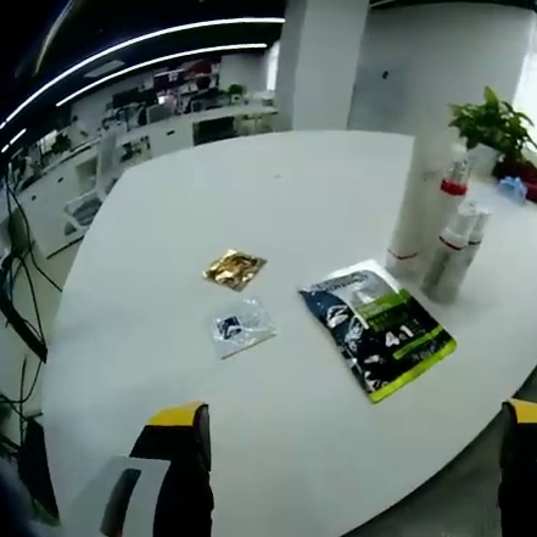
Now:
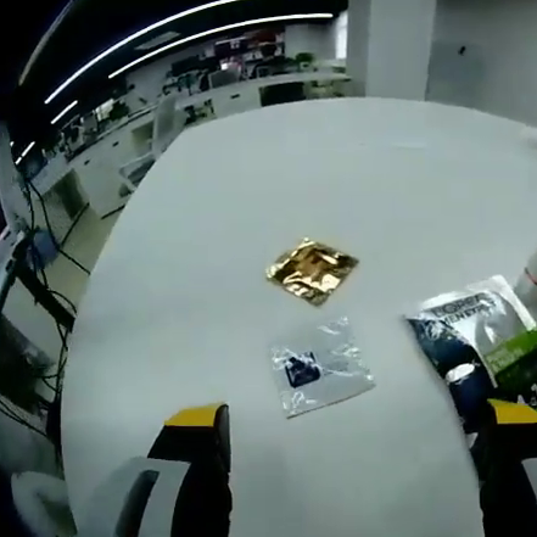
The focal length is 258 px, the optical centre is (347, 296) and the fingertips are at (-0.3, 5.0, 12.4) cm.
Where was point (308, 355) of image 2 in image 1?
[233, 318]
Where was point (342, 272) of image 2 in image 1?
[255, 268]
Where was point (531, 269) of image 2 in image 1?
[391, 248]
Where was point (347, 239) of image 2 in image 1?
[261, 243]
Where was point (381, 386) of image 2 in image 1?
[282, 333]
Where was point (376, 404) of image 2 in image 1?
[280, 344]
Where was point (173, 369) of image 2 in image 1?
[139, 349]
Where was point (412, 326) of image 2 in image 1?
[302, 295]
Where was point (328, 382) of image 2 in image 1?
[246, 334]
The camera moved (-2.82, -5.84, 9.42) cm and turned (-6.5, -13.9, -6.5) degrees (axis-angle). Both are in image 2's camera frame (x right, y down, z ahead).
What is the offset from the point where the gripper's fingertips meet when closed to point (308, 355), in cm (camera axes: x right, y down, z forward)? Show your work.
Match in image 1: (233, 318)
Lens distortion: small
Without the rotation = (233, 318) rotated by (6.5, 13.9, 6.5) degrees = (302, 279)
Shift in y = 279 − 355 = -76 px
Pixels from centre = 279 − 296 = -17 px
Depth = (focal length × move down − pixels from centre × move ahead) / shift = (258 × (-5.84) − (-17) × 9.42) / (-76) = (-1506.72 − (-160.14)) / (-76) = -1346.58 / (-76) = 17.7 cm
Right of the camera ≈ -2.8 cm
Down from the camera ≈ 4.2 cm
Offset = (right, down, depth) − fingertips = (-2.8, 4.2, 17.7) − (-0.3, 5.0, 12.4) = (-2.5, -0.8, 5.3) cm
Would closing now pinch that exact spot? no
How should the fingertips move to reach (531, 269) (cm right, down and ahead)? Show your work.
Match in image 1: (391, 248)
Lens distortion: too large to triangulate
Estimated depth ≈ 18.4 cm
Right of the camera ≈ 16.1 cm
Down from the camera ≈ -2.3 cm
Offset = (right, down, depth) − fingertips = (16.1, -2.3, 18.4) − (-0.3, 5.0, 12.4) = (16.4, -7.3, 6.0) cm
Would closing now pinch that exact spot? no
